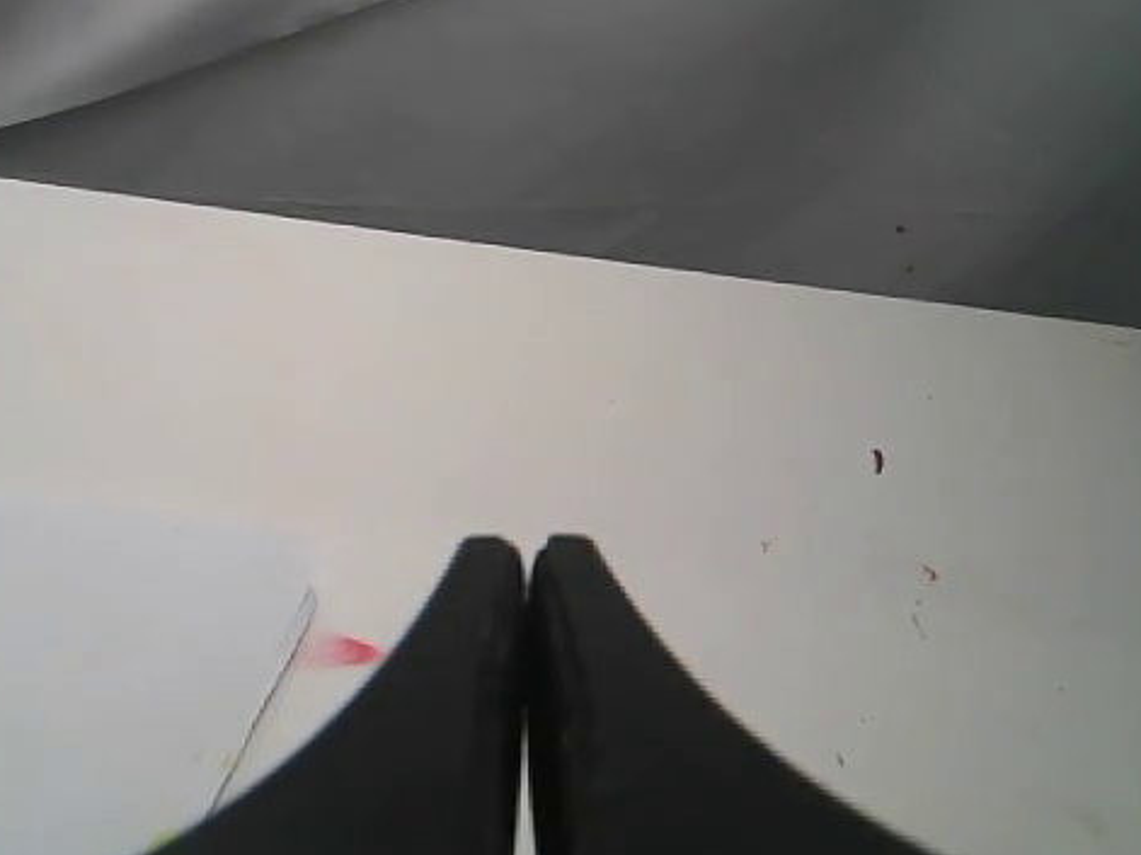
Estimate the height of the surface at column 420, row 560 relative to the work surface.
0.0 inches

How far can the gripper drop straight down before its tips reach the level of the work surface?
9.8 inches

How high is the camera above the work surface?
13.7 inches

